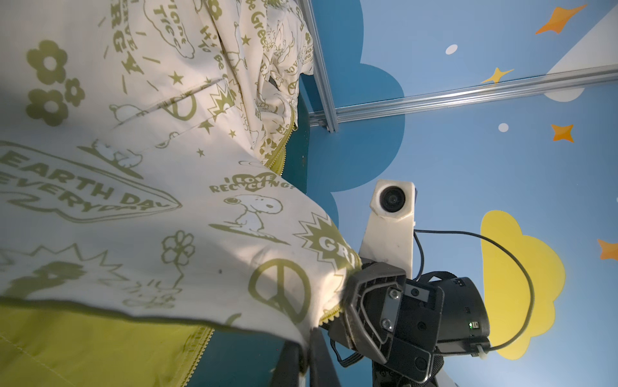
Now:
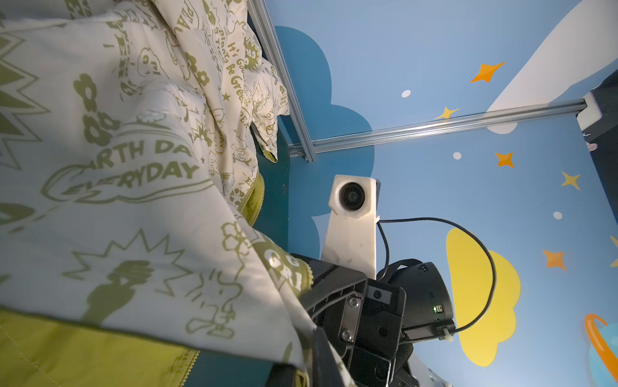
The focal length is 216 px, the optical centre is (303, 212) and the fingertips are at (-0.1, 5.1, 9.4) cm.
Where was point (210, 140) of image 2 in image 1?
[234, 92]
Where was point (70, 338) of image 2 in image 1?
[57, 321]
